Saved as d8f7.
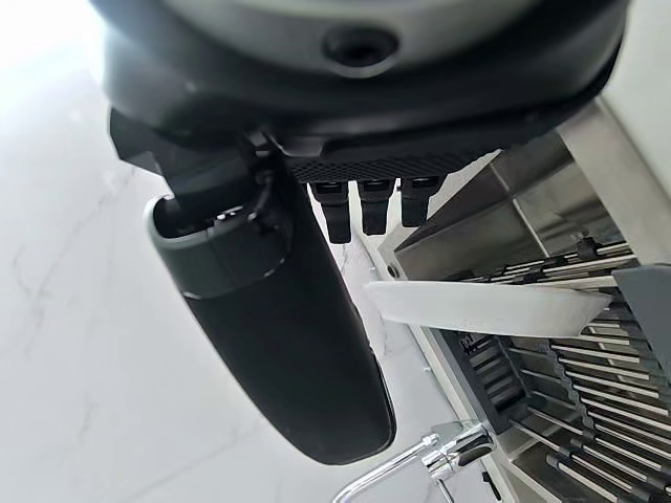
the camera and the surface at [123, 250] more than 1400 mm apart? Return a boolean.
false
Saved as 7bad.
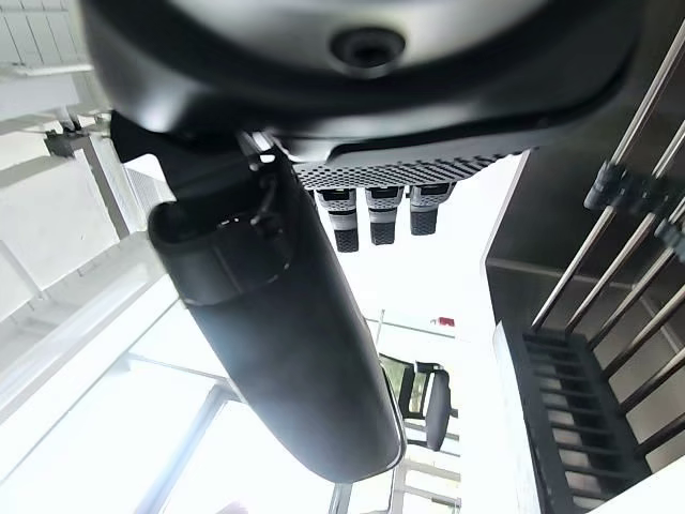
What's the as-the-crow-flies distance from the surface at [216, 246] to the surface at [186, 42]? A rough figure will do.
~35 mm
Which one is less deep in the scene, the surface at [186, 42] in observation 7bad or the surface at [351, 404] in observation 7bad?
the surface at [186, 42] in observation 7bad
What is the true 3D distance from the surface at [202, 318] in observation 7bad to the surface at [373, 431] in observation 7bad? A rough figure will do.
~60 mm
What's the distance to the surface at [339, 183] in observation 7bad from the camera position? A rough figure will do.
~103 mm
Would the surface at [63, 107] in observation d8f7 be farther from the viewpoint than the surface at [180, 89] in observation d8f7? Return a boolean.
true
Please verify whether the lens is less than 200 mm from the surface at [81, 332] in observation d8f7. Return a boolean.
false
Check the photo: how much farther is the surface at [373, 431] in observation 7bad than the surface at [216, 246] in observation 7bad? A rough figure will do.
~32 mm
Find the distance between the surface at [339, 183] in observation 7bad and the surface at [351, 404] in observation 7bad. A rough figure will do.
~66 mm
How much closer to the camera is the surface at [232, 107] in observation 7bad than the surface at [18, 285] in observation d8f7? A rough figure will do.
488 mm
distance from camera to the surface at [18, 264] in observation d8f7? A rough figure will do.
~543 mm
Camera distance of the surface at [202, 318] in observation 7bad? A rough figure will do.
~77 mm
